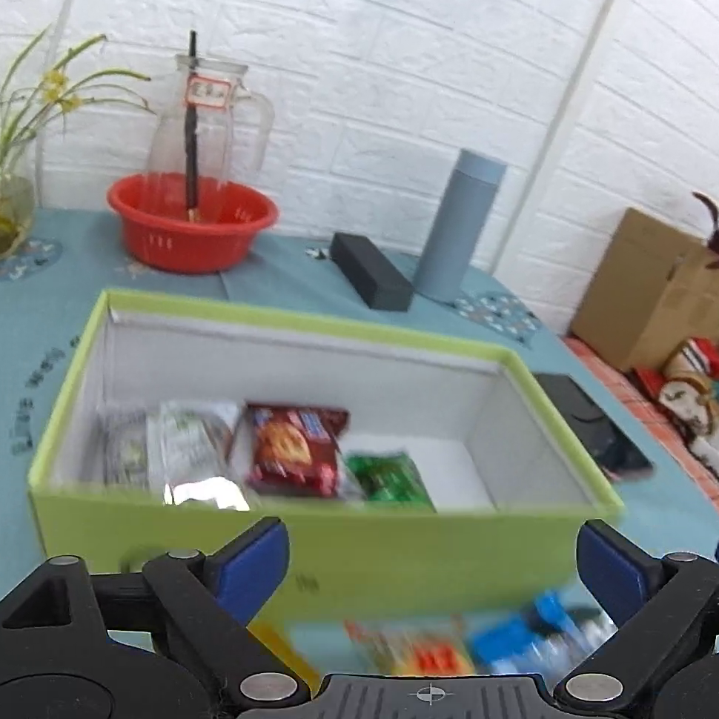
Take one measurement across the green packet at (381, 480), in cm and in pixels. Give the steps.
True size ≈ 4.6 cm
Opposite edges: (347, 480), (422, 480)
Size in pixels = 422 - 347 = 75 px
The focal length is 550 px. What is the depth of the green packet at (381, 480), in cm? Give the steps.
Distance = focal length * true size / size in pixels = 550 * 4.6 / 75 = 33.7 cm
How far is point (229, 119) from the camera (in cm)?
48.3
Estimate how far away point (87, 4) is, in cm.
38.9
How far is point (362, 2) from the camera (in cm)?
52.3
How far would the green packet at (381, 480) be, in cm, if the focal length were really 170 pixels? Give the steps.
Distance = focal length * true size / size in pixels = 170 * 4.6 / 75 = 10.4 cm
